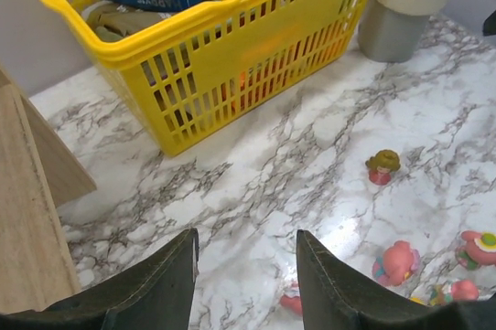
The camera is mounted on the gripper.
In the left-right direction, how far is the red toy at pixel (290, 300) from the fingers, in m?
0.040 to the right
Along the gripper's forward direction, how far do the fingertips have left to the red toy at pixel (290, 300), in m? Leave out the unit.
0.088
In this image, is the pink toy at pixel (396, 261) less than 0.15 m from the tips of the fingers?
no
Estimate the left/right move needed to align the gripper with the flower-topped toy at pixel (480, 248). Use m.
0.278 to the right
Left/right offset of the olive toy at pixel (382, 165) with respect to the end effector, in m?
0.178 to the right
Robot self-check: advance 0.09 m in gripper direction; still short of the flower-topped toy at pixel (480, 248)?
yes
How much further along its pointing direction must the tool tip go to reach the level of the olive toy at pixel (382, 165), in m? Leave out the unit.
0.271
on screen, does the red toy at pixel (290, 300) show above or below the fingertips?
below
